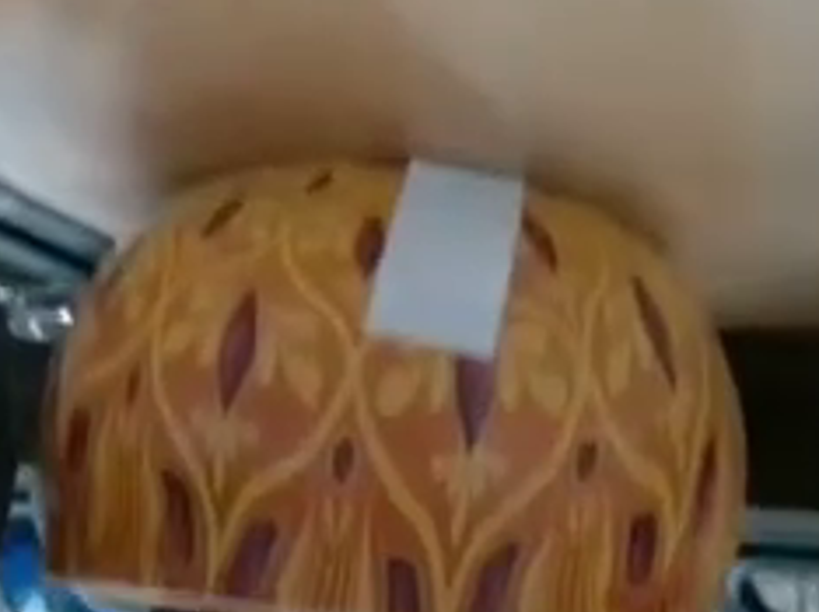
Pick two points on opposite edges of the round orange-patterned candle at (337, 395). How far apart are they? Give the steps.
Real span ≈ 5.7 cm
Edge pixels: (60, 357), (743, 451)
Apparent span = √((743 - 60)² + (451 - 357)²) = 689 px
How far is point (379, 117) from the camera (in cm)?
8.5
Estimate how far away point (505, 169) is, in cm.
9.1
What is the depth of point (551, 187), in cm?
9.3
